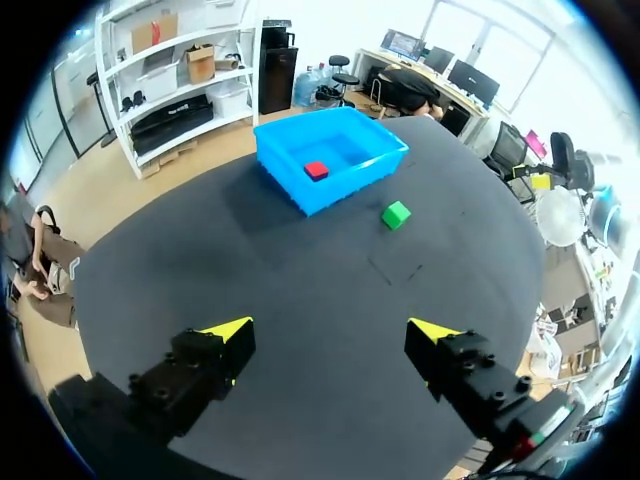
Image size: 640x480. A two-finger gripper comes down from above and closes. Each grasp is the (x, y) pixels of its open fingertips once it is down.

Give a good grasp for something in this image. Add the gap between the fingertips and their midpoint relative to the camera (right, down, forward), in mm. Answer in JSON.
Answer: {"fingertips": [[384, 205], [406, 232]], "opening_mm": 60, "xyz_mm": [107, -43, 331]}

